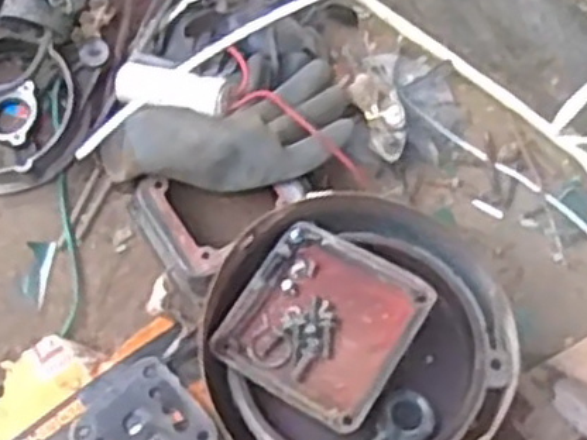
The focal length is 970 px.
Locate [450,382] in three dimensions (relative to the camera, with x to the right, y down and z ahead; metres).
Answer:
(0.102, 0.105, 0.653)

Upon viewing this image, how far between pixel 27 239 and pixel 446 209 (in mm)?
329

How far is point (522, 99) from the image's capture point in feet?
2.558

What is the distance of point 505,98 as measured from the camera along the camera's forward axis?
78.5 centimetres

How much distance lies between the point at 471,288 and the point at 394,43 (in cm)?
25.9

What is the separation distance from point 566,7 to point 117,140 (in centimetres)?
33.2

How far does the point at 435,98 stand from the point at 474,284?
19.8 cm

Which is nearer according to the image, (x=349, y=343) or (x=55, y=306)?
(x=349, y=343)

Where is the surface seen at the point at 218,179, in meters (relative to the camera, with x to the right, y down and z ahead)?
(-0.055, -0.030, 0.702)

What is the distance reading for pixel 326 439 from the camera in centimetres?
61.8

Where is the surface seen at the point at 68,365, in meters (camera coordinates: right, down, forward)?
(-0.164, 0.105, 0.708)

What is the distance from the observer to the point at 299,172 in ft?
2.329

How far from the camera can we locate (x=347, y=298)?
65.1 cm

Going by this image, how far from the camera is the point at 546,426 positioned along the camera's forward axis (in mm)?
678

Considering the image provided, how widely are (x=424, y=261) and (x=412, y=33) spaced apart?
0.798 feet

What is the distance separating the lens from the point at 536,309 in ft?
2.371

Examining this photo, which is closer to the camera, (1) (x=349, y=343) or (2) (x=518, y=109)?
(1) (x=349, y=343)

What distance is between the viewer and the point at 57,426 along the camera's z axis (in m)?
0.700

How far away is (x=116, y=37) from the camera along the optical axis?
0.819 m

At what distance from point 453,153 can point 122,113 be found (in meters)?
0.264
